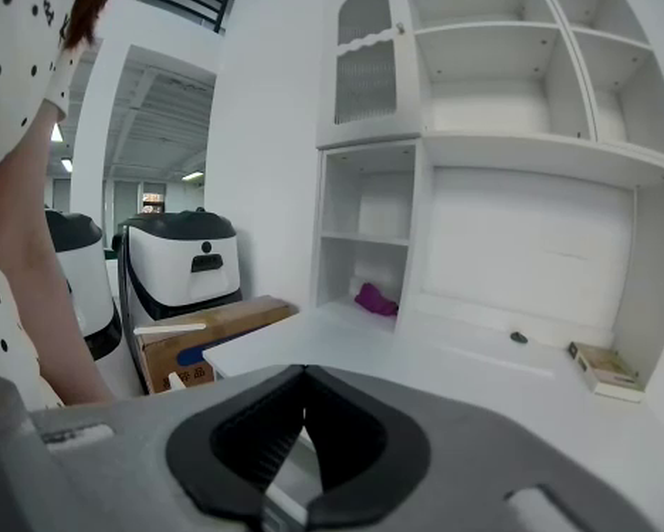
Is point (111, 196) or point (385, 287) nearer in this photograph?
point (385, 287)

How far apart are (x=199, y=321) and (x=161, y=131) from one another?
3.636m

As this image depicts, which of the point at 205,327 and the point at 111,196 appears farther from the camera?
the point at 111,196

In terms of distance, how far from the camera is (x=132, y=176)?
13.596 feet

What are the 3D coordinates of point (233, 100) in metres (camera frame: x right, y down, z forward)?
(-0.670, -1.173, 1.169)

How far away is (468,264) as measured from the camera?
62.2 cm

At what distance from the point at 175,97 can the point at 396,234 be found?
9.443ft

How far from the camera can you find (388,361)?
1.451 feet

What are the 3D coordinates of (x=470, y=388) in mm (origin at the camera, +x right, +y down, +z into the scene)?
(272, 237, 356)

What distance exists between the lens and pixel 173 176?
4564 millimetres

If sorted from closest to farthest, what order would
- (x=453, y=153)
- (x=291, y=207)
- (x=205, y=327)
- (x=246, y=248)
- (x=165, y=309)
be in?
(x=453, y=153), (x=205, y=327), (x=165, y=309), (x=291, y=207), (x=246, y=248)

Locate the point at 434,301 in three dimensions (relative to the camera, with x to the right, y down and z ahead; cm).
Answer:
(33.9, 11.8, 68.0)

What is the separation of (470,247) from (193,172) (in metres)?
5.956

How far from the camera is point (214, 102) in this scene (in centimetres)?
133.0

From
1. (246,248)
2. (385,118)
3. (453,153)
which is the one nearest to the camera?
(385,118)

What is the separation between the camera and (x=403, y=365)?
429 mm

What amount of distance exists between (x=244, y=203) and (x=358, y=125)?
906 millimetres

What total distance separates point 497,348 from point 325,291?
0.524m

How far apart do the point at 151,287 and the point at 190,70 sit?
1.837 m

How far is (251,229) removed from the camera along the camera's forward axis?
1.163 meters

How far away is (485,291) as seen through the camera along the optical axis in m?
0.600

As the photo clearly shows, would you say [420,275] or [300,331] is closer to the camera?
[300,331]

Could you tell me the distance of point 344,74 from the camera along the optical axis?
1.605ft
